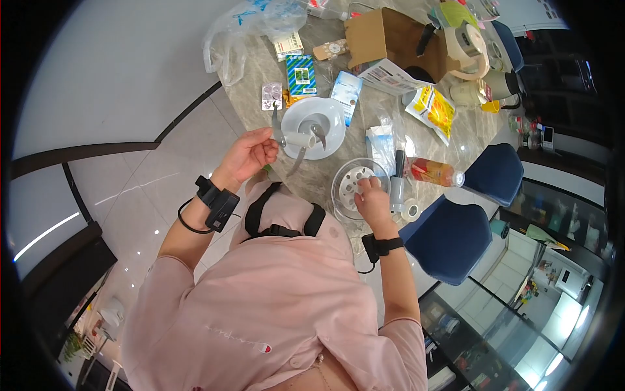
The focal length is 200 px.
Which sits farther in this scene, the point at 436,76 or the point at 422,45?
the point at 436,76

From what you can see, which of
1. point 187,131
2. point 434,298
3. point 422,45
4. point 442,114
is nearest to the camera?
point 422,45

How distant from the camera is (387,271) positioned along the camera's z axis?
0.398 m

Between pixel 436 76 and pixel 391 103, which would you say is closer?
pixel 436 76

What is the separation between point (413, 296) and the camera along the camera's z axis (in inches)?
13.84

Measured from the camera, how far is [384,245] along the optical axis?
407 millimetres

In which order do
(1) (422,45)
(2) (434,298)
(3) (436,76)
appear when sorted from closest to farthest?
(1) (422,45), (3) (436,76), (2) (434,298)

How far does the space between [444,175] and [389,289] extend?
339 millimetres

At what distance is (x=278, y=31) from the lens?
1.169 feet

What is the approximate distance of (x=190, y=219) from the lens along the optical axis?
0.302m

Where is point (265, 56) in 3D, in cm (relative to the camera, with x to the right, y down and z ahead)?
(-13.2, -38.5, 42.0)

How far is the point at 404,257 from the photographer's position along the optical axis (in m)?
0.389

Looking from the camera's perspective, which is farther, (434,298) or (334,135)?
(434,298)

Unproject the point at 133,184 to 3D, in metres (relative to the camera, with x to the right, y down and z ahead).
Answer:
(-1.283, -0.119, 0.972)

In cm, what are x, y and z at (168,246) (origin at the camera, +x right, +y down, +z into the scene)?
(-26.2, 8.1, 28.0)

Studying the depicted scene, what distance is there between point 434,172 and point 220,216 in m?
0.539

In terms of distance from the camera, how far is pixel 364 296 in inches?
10.56

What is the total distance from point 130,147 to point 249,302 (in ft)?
4.399

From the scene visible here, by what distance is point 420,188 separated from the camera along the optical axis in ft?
2.051

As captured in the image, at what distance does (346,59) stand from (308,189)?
0.398 meters

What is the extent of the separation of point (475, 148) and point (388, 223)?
2.192 ft

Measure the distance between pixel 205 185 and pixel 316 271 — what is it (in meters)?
0.239

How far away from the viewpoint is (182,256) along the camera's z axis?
287mm
